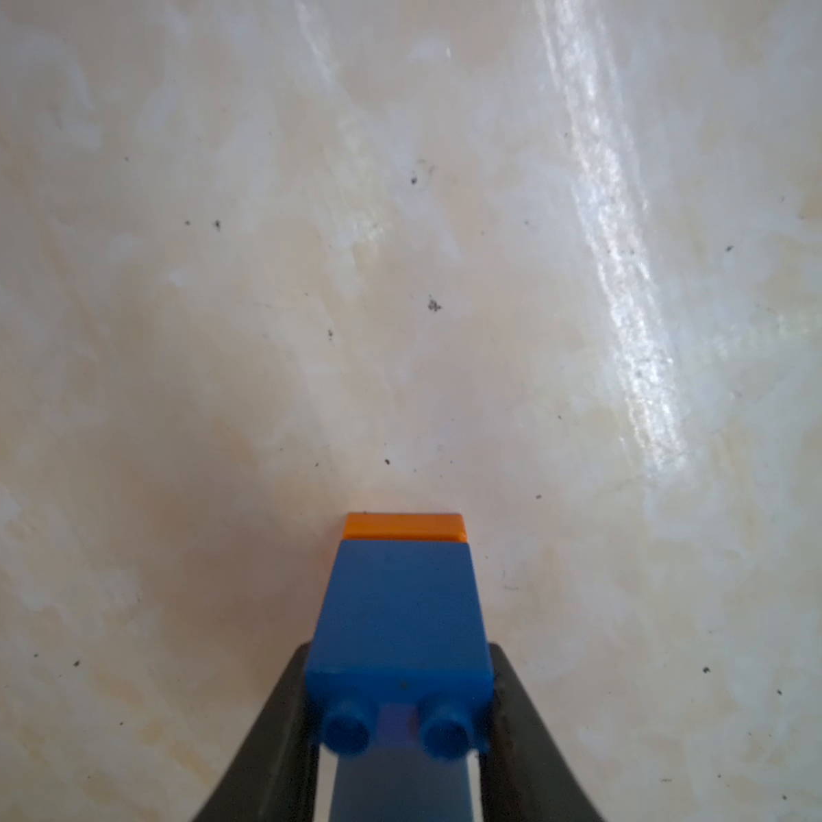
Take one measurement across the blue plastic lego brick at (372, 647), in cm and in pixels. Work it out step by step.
Physical span ~ 3.1 cm
Endpoints: (311, 646), (487, 651)
Span in the image = sqrt((487 - 311)**2 + (651 - 646)**2) = 176 px
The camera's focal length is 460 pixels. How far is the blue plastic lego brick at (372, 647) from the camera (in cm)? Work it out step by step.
Depth = focal length * physical span / span in the image = 460 * 3.1 / 176 = 8.1 cm
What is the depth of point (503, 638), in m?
0.13
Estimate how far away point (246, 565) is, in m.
0.13
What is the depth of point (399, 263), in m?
0.11
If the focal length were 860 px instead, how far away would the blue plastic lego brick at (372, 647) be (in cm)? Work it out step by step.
Depth = focal length * physical span / span in the image = 860 * 3.1 / 176 = 15.1 cm
